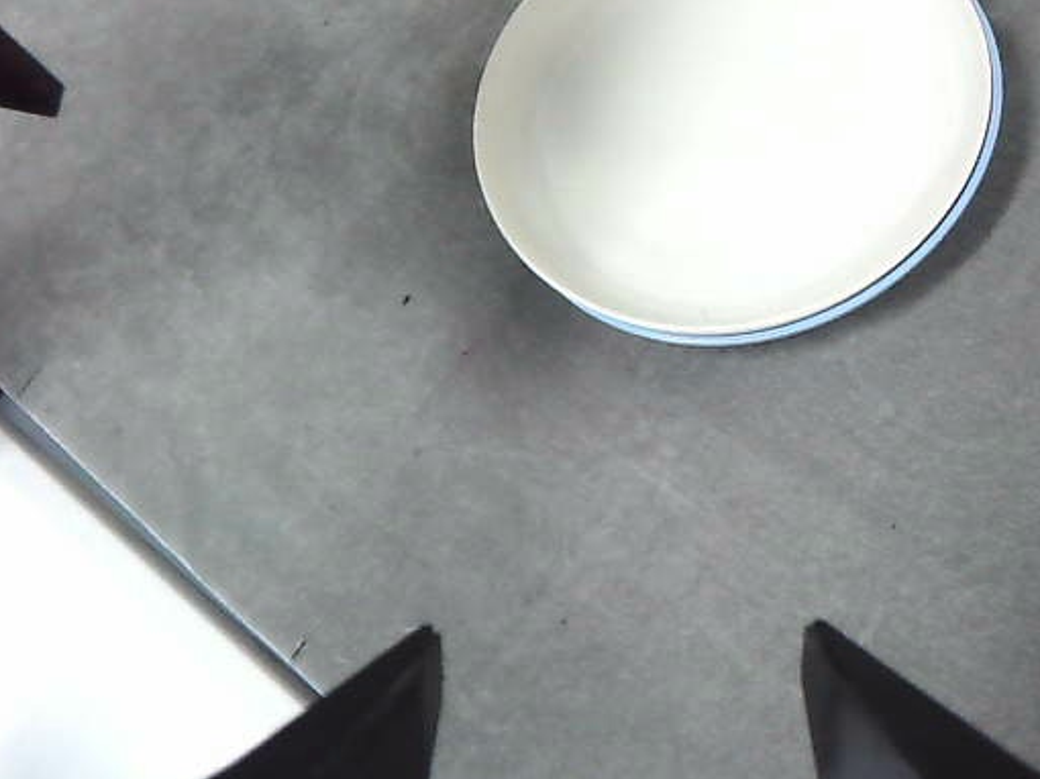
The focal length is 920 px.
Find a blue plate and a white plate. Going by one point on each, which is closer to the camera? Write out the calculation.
Blue plate: at (969, 188), depth ~ 32.9 cm
White plate: at (737, 133), depth ~ 38.7 cm
Depths: 32.9 < 38.7
Closer to the camera: blue plate
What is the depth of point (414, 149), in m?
0.446
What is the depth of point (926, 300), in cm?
34.9
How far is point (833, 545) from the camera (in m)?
0.331
